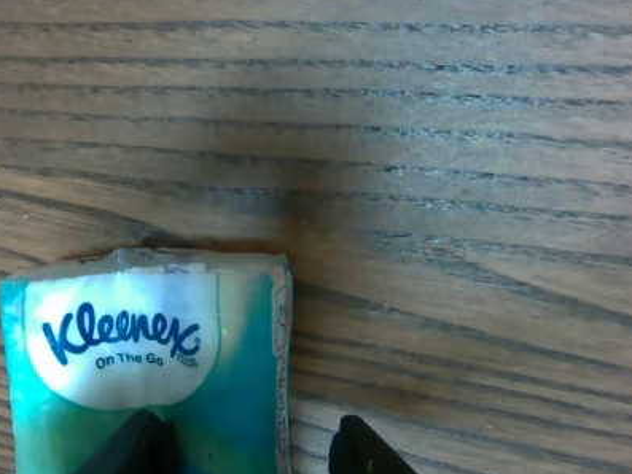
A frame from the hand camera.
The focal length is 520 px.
Compute the norm of the vector from the spot at pixel (441, 218) to the spot at pixel (343, 252).
(A) 21 mm
(B) 10 mm
(C) 46 mm
Answer: (A)
Report the depth value at the spot at pixel (331, 360).
(A) 112 mm
(B) 70 mm
Answer: (A)
Are the camera and the spot at pixel (343, 252) separated by more than 50 mm?
(A) No
(B) Yes
Answer: (B)
The spot at pixel (11, 228): less than 70 mm from camera?
(A) Yes
(B) No
Answer: (B)
So how far away from us is the spot at pixel (290, 99) in this picture?
(A) 108 mm
(B) 50 mm
(C) 505 mm
(D) 233 mm
Answer: (A)
